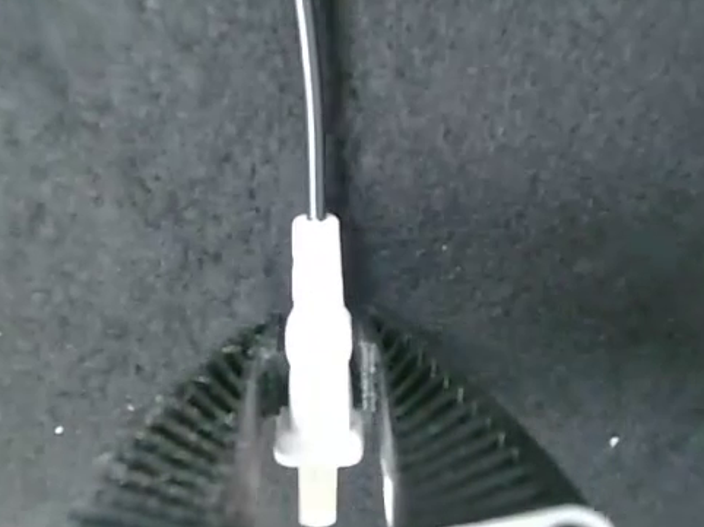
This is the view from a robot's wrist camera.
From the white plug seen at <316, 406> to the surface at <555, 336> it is 0.046 m.
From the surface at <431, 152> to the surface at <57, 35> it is 0.061 m.
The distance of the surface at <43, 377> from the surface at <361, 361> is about 0.061 m.
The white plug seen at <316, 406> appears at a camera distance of 0.117 m.
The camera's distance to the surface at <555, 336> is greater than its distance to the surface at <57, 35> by 0.020 m.
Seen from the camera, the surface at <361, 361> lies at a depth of 0.121 m.
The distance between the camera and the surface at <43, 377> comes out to 0.129 m.
